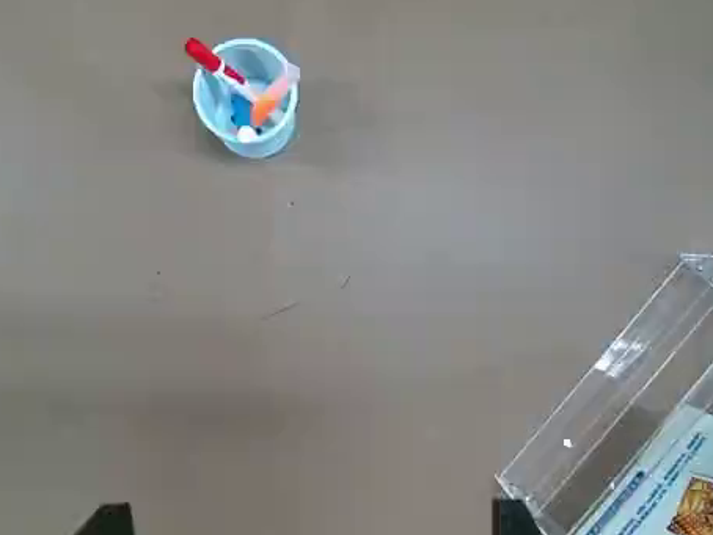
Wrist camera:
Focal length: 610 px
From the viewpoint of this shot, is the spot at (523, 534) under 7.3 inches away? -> yes
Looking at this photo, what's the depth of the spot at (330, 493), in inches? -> 24.9 inches
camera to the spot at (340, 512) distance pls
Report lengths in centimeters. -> 63.4 centimeters
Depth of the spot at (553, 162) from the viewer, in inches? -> 25.2 inches
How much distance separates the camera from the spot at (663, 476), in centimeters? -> 53.3 centimeters
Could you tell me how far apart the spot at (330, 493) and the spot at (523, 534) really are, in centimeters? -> 55.2 centimeters
